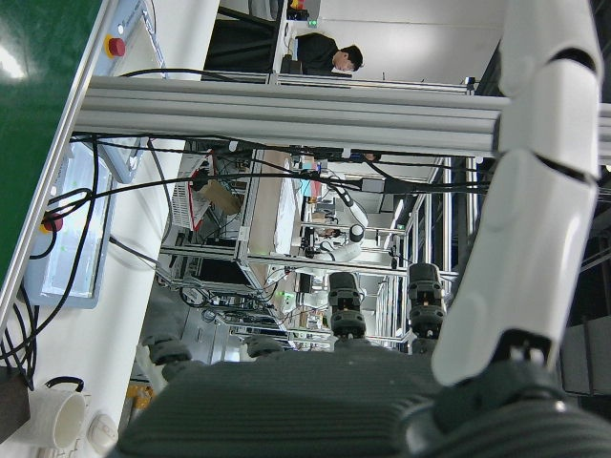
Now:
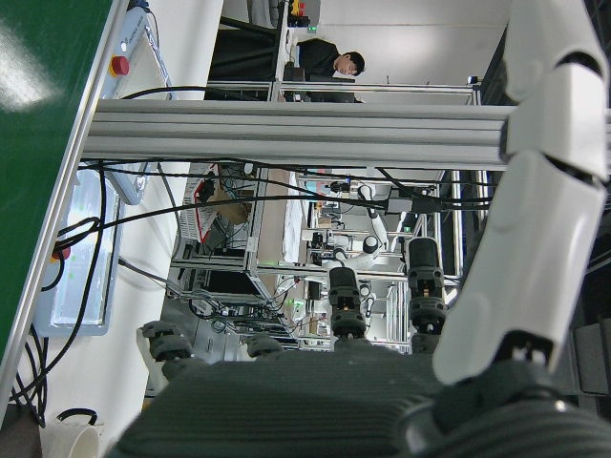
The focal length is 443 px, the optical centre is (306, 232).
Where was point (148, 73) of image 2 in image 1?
[144, 57]
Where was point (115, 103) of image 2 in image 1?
[109, 80]
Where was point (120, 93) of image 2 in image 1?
[116, 73]
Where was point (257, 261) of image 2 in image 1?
[248, 251]
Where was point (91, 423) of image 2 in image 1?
[78, 390]
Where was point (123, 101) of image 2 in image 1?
[117, 79]
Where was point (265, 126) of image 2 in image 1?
[251, 106]
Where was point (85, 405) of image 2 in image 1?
[73, 373]
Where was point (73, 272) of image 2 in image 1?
[65, 245]
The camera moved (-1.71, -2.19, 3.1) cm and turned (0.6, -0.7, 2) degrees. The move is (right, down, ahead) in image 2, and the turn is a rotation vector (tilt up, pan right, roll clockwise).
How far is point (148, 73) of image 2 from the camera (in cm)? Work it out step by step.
Same point in image 1: (144, 57)
Lens distortion: small
Corrected for the turn = (144, 57) rotated by (-0.6, 0.7, -2) degrees = (145, 69)
Shift in y = 69 − 73 = -4 px, too small to triangulate
Depth ≈ 82.9 cm
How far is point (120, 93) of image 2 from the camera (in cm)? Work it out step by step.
Same point in image 1: (116, 73)
Lens distortion: small
Corrected for the turn = (116, 73) rotated by (-0.6, 0.7, -2) degrees = (118, 86)
Shift in y = 86 − 93 = -7 px, too small to triangulate
Depth ≈ 71.3 cm
